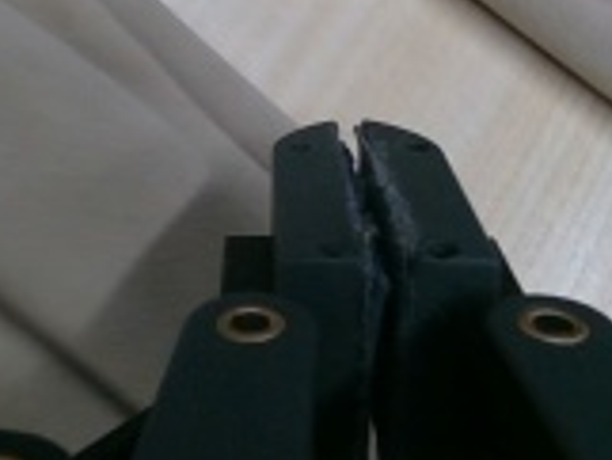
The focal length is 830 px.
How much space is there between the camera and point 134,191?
10.5 cm

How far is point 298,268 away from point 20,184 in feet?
0.144

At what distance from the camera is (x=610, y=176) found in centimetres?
14.9

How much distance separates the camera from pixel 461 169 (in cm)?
14.3

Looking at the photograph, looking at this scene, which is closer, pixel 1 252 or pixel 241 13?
pixel 1 252

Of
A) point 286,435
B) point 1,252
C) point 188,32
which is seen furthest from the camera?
point 188,32

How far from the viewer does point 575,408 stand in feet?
0.205

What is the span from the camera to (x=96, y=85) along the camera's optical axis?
0.359 ft

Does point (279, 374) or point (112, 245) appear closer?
point (279, 374)

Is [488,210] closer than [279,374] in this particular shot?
No

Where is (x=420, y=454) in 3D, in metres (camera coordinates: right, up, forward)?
(0.011, -0.021, 0.080)

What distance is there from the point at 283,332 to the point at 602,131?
0.104m

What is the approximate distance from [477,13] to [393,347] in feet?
0.319

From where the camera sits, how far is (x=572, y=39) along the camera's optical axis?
0.505ft

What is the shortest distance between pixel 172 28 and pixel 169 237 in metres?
0.045

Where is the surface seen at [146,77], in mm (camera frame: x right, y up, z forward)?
(-24, 23, 120)

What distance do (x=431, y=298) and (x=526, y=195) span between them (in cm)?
7.4

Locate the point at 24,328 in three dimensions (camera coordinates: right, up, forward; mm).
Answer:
(-34, -12, 100)

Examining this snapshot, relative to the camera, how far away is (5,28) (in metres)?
0.108

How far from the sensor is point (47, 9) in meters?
0.122

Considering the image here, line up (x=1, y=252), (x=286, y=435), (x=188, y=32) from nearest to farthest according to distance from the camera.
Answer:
(x=286, y=435), (x=1, y=252), (x=188, y=32)

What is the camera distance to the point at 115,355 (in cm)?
9.9
